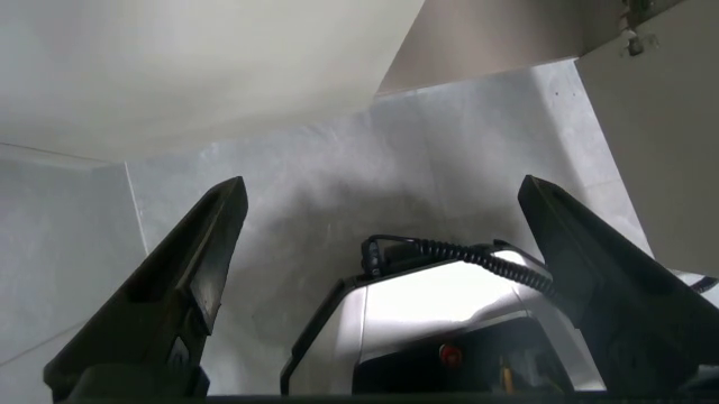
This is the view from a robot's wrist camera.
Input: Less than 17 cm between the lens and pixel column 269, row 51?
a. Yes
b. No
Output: b
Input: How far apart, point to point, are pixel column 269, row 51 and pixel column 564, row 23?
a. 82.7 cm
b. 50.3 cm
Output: b
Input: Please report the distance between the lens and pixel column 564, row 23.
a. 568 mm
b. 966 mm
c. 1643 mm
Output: a
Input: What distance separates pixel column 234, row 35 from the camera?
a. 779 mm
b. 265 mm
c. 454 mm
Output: b
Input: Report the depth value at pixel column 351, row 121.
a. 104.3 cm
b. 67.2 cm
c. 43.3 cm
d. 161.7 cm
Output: b
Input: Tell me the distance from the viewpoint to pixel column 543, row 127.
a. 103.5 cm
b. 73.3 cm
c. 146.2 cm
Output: b
